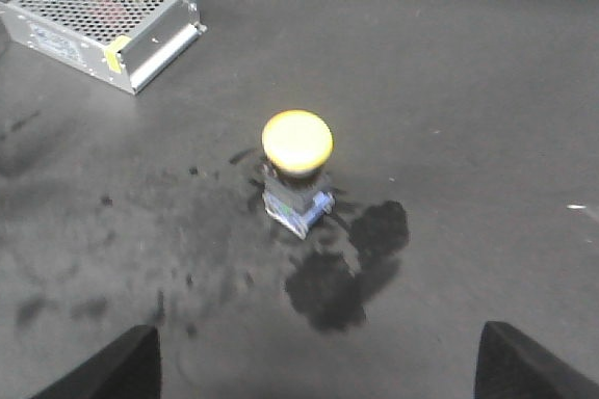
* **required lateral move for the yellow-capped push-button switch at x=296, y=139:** left
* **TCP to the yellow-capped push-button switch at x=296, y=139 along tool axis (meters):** 0.186
